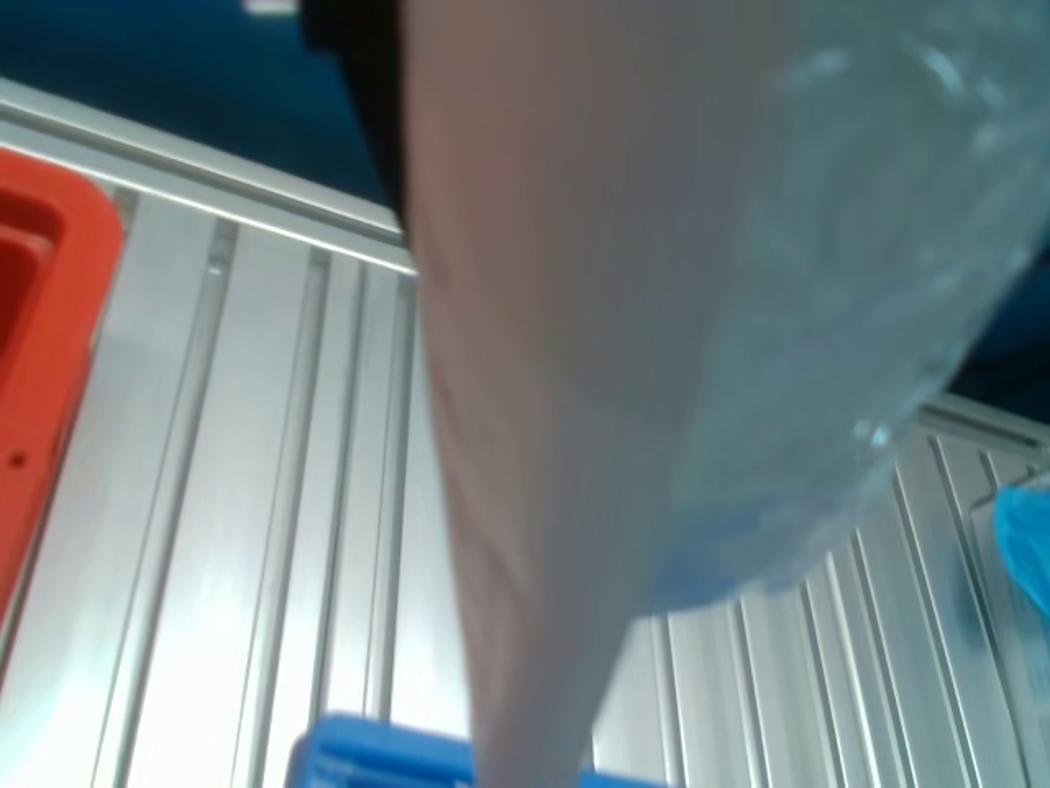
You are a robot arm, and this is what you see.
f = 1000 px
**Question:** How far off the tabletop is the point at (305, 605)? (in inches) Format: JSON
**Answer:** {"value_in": 0.0}

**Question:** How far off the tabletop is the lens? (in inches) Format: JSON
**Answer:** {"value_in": 12.9}

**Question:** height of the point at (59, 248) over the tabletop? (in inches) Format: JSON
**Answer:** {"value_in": 2.9}

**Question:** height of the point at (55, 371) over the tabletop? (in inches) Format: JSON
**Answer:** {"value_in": 3.1}

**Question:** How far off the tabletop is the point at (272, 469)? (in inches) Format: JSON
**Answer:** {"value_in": 0.0}

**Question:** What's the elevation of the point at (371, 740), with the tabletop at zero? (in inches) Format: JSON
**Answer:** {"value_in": 4.9}

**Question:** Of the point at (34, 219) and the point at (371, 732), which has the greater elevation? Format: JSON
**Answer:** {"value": "point at (371, 732)"}

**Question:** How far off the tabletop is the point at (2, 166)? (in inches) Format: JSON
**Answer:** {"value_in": 2.9}

